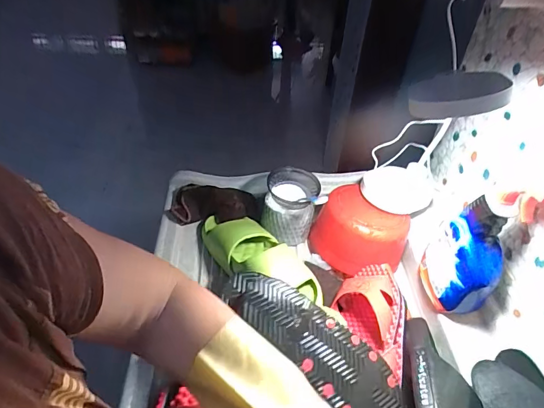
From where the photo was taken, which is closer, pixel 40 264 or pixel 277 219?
pixel 40 264

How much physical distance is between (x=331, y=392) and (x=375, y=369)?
7.1 centimetres

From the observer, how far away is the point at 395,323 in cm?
56.9

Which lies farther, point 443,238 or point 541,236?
point 443,238

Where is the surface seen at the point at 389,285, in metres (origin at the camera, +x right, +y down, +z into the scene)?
(0.185, 0.128, 0.595)

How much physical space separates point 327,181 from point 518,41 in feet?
1.33

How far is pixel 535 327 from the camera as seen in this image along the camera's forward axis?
0.51 meters

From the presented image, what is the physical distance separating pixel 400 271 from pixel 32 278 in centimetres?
63.4

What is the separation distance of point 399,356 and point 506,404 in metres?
0.14

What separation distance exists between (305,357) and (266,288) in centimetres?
9.4

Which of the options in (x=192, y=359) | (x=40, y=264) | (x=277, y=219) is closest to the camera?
(x=40, y=264)

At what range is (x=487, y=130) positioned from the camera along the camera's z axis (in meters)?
0.60

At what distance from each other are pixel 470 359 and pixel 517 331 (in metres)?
0.08

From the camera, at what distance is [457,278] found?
1.830ft

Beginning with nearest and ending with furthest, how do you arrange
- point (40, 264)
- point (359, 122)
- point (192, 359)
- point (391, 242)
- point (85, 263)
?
point (40, 264), point (85, 263), point (192, 359), point (391, 242), point (359, 122)

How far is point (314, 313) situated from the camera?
0.49 meters

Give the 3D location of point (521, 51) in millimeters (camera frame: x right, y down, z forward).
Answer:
(347, -212, 516)

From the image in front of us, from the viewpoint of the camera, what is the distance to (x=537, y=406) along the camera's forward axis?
47.3 cm

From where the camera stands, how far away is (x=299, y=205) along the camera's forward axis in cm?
70.0

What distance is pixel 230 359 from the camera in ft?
1.06

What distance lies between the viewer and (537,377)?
493 mm

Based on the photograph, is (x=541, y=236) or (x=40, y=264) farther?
(x=541, y=236)

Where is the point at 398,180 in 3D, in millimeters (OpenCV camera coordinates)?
(253, -47, 751)
